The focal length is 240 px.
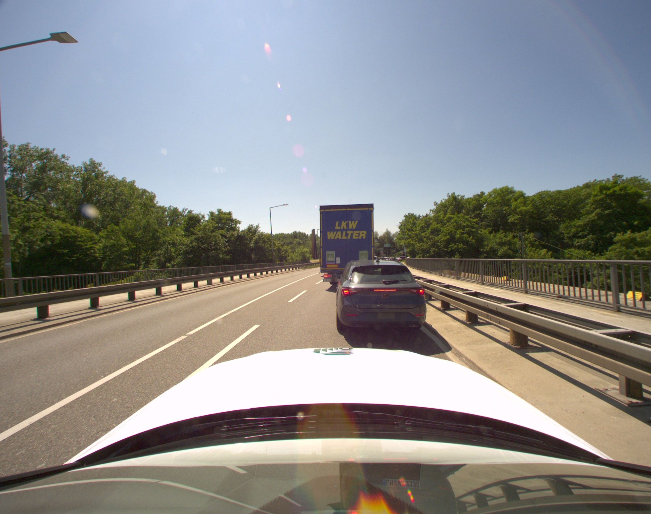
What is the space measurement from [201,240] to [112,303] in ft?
85.2

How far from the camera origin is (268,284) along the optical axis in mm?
14734

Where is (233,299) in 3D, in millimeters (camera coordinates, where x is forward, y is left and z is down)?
(9279, 3681, 1645)

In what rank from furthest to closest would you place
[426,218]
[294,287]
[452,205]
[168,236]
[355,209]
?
[452,205]
[426,218]
[168,236]
[294,287]
[355,209]

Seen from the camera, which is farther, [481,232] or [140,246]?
[481,232]

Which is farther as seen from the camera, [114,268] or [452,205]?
[452,205]

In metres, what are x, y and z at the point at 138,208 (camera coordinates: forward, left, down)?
(57.23, 45.15, -11.01)

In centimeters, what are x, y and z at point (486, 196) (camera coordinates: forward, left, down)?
(5919, -3807, -1406)

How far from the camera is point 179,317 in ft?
21.5

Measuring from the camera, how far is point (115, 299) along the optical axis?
925 cm

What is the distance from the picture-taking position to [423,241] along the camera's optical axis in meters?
50.4

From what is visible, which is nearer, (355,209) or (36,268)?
(355,209)

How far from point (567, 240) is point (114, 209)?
3699 inches

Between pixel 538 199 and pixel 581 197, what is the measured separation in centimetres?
738

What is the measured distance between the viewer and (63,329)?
217 inches

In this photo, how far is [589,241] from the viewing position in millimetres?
46504

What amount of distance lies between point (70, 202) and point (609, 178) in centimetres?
11371

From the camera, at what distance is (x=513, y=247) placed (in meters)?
44.1

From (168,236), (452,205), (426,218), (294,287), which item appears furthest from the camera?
(452,205)

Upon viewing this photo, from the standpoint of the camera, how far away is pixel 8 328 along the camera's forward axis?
5388mm

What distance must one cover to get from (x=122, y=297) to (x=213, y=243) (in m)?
21.1

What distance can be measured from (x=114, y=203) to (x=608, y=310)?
235 feet

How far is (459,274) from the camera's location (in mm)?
11630
